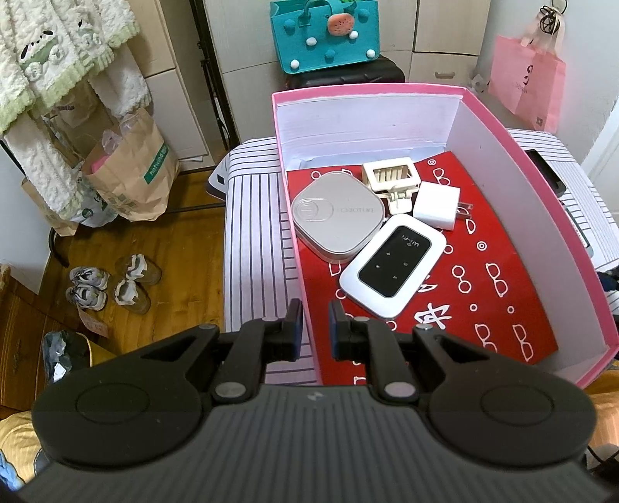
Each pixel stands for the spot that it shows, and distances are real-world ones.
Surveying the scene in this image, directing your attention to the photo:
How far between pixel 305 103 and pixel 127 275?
3.395 feet

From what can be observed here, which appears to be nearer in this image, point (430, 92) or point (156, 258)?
point (430, 92)

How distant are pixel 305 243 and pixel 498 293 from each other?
179mm

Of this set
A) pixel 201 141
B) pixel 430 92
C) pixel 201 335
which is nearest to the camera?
pixel 201 335

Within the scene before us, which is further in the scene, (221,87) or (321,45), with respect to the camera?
(221,87)

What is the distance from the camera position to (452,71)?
99.2 centimetres

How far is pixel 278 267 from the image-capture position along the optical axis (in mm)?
266

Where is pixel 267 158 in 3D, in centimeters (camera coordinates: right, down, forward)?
(-5.4, -10.1, 35.0)

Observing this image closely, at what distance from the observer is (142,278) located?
0.971 metres

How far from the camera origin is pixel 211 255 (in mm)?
1058

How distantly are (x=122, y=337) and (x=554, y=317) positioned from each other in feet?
3.947

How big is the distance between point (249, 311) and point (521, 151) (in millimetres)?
280

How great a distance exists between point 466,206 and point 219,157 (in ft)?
4.076

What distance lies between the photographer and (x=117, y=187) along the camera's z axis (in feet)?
2.579

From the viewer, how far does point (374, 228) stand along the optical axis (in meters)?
0.247

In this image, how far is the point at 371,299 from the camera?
223mm

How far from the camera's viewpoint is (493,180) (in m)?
0.248

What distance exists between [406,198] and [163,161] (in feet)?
3.139

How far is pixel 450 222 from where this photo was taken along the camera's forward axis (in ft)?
0.808

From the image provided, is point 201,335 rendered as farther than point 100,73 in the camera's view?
No

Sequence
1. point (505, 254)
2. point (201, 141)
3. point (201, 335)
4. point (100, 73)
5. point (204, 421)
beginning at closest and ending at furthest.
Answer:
point (204, 421), point (201, 335), point (505, 254), point (100, 73), point (201, 141)

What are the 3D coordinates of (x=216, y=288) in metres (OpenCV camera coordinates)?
(-0.333, 0.173, 0.980)

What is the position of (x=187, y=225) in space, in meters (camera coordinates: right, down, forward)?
(-0.519, -0.061, 1.143)
